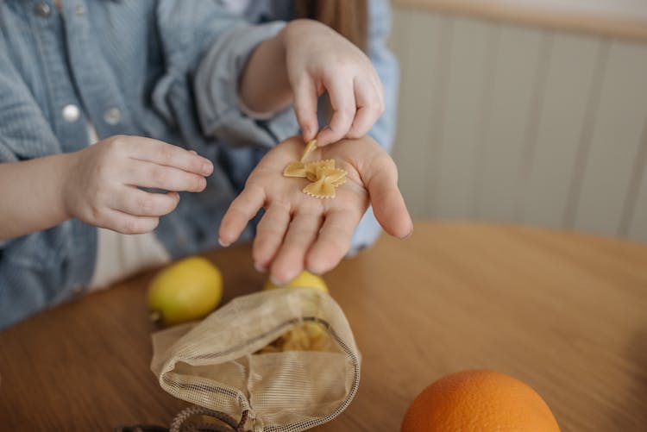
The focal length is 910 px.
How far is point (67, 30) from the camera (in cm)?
91.7
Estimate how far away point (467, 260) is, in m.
0.978
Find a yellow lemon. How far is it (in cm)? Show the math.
Pixel: (185, 291)
Edges: (150, 309), (219, 272)
Size in pixels = √((219 - 150)² + (309 - 272)²) = 78 px
Physical size ≈ 7.3 cm
Distance from the camera = focal length × physical size / size in pixels = 910 × 7.3 / 78 = 85.2 cm
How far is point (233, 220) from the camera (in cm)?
65.5
